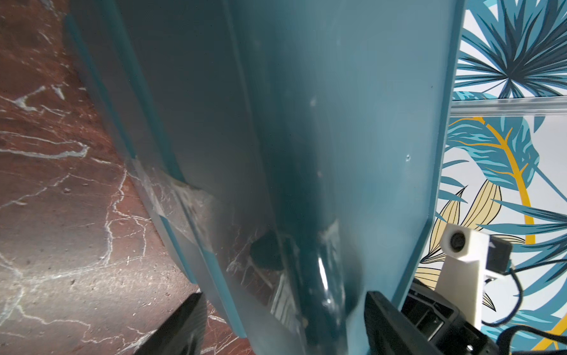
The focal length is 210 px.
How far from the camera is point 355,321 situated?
9.2cm

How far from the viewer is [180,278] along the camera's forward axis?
267mm

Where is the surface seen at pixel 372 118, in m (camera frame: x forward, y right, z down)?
(0.076, 0.032, -0.020)

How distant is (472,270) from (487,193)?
52.8 cm

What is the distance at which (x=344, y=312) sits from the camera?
0.084 m

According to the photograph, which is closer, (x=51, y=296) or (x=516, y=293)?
(x=51, y=296)

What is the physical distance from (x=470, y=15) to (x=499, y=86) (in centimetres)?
25.2

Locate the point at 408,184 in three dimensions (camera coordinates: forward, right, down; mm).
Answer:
(128, 76, 4)

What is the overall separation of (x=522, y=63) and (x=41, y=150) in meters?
0.825

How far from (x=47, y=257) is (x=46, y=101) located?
0.121 metres

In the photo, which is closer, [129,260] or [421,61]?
[421,61]

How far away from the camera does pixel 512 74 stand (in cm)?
51.0

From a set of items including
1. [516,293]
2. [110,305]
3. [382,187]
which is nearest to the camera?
[382,187]

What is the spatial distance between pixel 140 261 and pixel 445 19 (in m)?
0.316

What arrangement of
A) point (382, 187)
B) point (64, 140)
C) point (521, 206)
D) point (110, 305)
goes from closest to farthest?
point (382, 187)
point (64, 140)
point (110, 305)
point (521, 206)

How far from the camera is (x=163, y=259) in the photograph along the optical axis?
24.9 centimetres

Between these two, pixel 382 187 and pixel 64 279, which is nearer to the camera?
pixel 382 187

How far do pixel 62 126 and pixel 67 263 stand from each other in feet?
0.368

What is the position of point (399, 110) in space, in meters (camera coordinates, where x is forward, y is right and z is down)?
(0.093, 0.051, -0.028)

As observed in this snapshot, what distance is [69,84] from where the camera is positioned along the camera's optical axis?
0.568 ft

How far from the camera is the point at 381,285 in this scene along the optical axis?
0.118 metres

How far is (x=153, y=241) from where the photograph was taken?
0.779 ft

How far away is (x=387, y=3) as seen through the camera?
6.9cm
